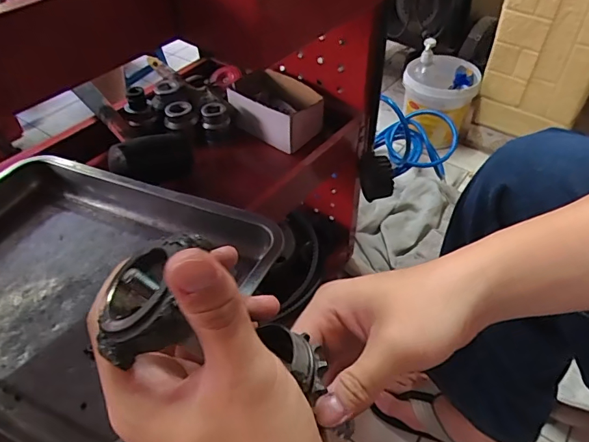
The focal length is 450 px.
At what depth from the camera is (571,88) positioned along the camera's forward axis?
105.5 cm

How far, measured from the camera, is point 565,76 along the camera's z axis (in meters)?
1.046

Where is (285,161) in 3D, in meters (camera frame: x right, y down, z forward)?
(-0.015, -0.096, 0.723)

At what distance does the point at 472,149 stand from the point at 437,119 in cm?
15.0

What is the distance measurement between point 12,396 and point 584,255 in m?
0.462

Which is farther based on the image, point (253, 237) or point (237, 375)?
point (253, 237)

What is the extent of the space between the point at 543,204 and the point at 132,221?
0.440m

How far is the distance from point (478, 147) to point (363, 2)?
3.339 feet

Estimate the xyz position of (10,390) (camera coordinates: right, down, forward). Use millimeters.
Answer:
(-249, 149, 395)

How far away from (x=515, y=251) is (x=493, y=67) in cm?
101.2

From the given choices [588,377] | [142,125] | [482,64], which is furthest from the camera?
[482,64]

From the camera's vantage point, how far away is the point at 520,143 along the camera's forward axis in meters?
0.441

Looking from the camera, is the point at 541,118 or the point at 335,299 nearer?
the point at 335,299

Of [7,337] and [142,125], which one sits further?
[142,125]

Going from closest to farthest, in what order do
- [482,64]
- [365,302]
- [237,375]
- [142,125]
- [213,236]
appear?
[237,375], [365,302], [213,236], [142,125], [482,64]

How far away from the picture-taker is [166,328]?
17.5 centimetres

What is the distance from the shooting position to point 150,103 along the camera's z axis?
70.9 centimetres

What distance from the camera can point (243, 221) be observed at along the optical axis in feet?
1.585

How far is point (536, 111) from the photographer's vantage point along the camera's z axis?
1141mm

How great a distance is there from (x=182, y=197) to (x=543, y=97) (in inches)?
39.19

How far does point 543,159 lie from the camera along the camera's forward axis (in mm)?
405

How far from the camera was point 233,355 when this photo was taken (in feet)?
0.562

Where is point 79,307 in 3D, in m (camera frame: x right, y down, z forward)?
(-0.220, 0.089, 0.461)
